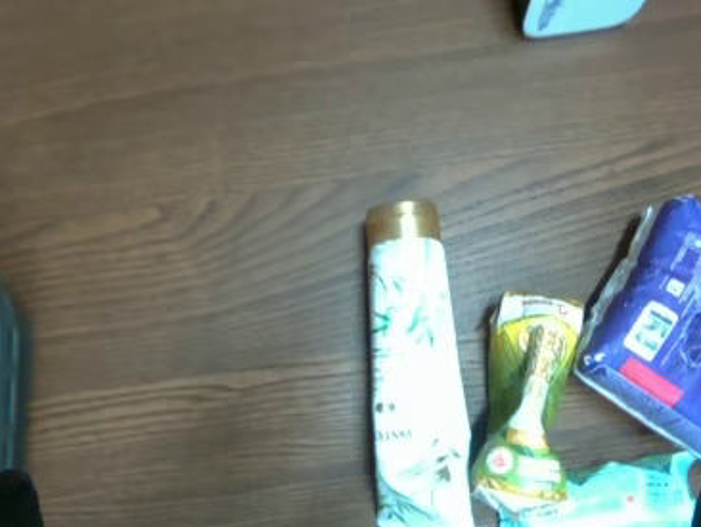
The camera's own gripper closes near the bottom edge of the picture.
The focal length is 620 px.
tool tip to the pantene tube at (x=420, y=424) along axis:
23 cm
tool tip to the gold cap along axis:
31 cm
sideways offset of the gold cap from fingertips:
3 cm to the right
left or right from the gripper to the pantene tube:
right
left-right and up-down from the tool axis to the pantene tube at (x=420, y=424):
4 cm to the right; 17 cm down
